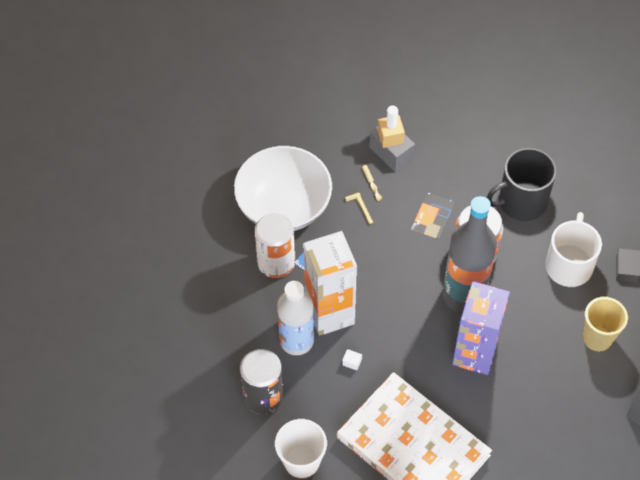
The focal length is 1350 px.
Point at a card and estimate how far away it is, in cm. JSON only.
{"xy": [433, 215], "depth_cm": 246.6}
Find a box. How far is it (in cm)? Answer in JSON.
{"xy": [330, 282], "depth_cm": 219.2}
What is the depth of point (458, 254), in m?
2.21
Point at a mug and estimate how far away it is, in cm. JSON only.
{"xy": [526, 176], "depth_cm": 249.1}
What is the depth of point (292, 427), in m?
2.19
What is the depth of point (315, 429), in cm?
218.3
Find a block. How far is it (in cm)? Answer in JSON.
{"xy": [352, 359], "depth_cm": 230.2}
